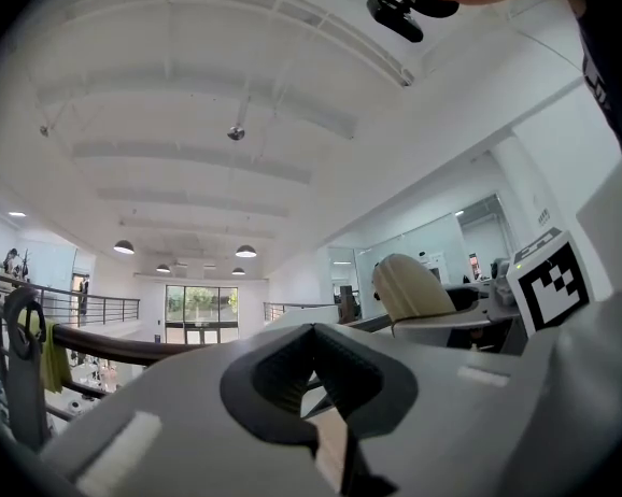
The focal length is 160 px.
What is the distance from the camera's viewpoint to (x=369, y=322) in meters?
0.807

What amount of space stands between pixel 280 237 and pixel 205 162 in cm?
319.4

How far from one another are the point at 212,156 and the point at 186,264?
4.599 m

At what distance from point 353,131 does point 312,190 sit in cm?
152.2

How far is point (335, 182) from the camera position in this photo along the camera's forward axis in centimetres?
274.9

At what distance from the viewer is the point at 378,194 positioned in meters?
1.915

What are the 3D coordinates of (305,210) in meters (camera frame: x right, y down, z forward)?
(-0.142, -0.913, 3.791)

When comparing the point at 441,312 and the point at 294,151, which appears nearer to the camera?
the point at 441,312

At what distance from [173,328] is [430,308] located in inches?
355.12

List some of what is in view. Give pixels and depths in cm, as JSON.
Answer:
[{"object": "case", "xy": [409, 290], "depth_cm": 15.5}]

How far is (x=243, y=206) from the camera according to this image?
13.778 ft

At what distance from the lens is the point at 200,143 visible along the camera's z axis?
2.264 meters

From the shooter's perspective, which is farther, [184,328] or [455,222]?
[184,328]

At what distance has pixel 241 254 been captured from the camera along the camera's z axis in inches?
149.84

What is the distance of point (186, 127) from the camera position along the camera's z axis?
6.120 ft

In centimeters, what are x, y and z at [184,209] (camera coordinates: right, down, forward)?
(-349.2, -107.3, 375.2)

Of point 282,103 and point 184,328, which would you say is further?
point 184,328

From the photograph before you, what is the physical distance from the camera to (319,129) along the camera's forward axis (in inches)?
90.06
